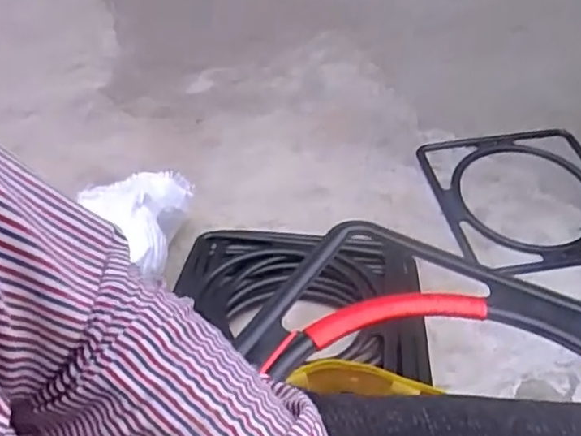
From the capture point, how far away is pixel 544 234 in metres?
1.050

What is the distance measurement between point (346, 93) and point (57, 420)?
1.073 m

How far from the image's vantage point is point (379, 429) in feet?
1.136

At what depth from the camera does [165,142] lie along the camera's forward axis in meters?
1.250

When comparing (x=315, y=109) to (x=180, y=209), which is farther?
(x=315, y=109)

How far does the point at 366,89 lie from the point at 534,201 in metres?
0.401

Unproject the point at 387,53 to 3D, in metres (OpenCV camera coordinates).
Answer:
(0.221, -0.373, 1.420)

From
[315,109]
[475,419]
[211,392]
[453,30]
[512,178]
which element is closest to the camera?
[211,392]

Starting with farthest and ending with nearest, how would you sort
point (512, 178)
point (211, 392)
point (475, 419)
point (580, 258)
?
point (512, 178), point (580, 258), point (475, 419), point (211, 392)

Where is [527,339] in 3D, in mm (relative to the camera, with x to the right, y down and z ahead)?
(335, 172, 892)

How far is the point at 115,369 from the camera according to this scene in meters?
0.290

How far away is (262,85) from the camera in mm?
1338

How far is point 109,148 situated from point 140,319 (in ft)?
3.326

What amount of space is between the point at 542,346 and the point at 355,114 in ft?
1.866

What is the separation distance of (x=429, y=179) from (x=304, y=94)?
320mm

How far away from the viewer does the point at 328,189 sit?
3.668ft

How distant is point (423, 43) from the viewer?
4.901ft

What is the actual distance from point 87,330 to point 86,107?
1.107 m

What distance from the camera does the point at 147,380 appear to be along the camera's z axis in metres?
0.290

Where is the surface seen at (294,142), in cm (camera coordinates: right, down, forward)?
(0.9, -14.9, 124.0)

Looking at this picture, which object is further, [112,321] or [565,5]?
[565,5]

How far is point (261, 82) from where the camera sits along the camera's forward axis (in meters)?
1.344
